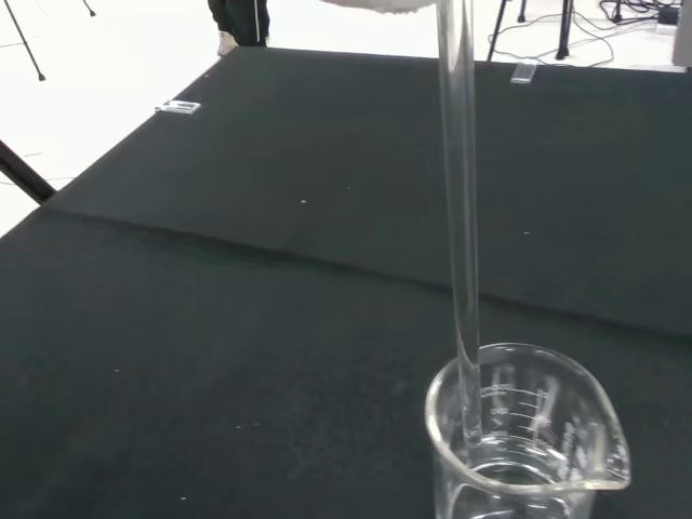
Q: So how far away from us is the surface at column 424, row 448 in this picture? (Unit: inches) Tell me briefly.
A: It's roughly 13.9 inches from the lens.
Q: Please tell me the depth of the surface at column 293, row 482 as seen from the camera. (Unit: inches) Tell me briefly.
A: Somewhere near 13.6 inches.
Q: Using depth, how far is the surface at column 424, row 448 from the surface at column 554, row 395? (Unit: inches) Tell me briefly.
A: The distance is about 4.1 inches.
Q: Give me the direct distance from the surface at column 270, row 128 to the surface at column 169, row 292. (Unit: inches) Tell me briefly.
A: Somewhere around 9.0 inches.
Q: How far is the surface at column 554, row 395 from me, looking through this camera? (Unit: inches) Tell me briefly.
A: Depth: 10.7 inches.
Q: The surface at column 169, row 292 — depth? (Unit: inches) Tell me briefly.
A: Somewhere near 18.6 inches.
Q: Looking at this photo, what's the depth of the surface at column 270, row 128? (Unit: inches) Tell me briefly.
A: It's roughly 25.0 inches from the lens.
